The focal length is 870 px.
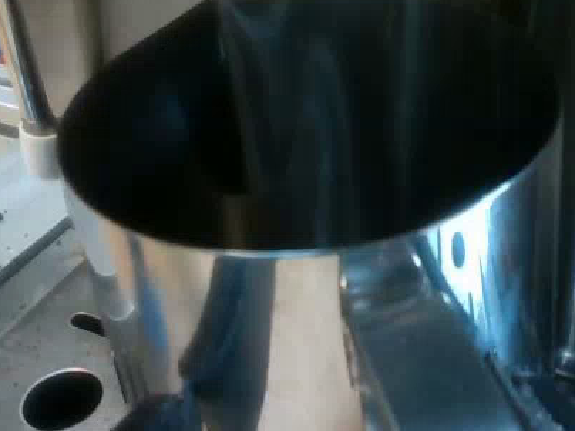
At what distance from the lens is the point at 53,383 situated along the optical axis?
219 mm

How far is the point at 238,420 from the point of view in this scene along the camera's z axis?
129mm

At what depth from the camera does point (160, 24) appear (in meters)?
0.205

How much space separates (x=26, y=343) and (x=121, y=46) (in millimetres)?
81

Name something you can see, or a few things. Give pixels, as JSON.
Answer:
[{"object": "steel mug", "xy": [288, 198]}]

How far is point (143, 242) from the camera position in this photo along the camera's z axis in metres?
0.113

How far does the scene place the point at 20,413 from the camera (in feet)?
0.689

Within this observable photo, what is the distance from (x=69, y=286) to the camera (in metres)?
0.248

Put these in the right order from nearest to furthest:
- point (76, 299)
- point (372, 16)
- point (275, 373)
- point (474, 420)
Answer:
1. point (474, 420)
2. point (275, 373)
3. point (372, 16)
4. point (76, 299)

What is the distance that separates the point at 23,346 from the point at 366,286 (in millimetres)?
146

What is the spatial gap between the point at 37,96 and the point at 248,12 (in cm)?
7.9

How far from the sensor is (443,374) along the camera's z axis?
0.317ft

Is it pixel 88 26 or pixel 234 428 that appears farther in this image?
pixel 88 26

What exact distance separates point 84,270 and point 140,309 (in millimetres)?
135

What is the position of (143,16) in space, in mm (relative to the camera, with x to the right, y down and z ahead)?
(-33, -46, 208)

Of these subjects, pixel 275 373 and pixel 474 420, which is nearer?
pixel 474 420

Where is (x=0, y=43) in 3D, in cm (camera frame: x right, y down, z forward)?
(-7.2, -4.3, 22.6)

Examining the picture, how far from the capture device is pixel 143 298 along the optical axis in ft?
0.398
